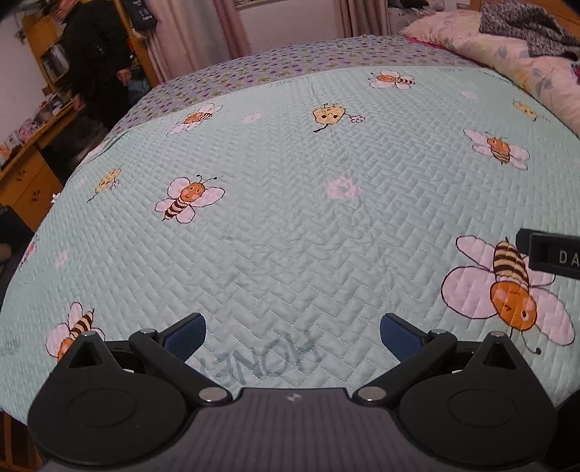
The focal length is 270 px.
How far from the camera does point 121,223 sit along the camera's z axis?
0.441 meters

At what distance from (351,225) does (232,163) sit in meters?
0.269

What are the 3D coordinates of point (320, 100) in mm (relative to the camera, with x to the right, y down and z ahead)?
(66, -369, 591)

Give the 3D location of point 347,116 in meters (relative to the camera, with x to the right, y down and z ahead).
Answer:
(0.114, -0.282, 0.512)

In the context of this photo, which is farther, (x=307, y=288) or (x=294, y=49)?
(x=294, y=49)

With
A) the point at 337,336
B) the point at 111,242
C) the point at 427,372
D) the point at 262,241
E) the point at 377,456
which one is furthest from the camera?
the point at 111,242

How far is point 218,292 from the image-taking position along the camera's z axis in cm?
30.4

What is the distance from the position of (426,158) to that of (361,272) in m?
0.246

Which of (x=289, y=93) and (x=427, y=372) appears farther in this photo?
(x=289, y=93)

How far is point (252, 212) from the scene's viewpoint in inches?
14.83

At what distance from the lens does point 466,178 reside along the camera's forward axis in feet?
1.119

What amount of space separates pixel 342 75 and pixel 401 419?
884mm

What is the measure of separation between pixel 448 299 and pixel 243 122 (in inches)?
22.21

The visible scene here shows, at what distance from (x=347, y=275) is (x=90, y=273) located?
1.378 ft

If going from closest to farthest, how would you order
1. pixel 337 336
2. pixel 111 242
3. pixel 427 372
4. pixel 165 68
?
pixel 427 372, pixel 337 336, pixel 111 242, pixel 165 68

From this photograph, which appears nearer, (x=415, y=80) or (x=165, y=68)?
(x=415, y=80)

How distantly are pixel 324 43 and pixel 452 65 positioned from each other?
741 millimetres

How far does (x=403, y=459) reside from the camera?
35 millimetres

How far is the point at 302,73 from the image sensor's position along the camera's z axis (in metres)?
0.806

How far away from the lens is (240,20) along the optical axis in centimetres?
164.6

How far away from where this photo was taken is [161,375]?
66 mm

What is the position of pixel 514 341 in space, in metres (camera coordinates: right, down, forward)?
(0.226, 0.093, 0.197)

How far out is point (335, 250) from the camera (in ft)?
1.015
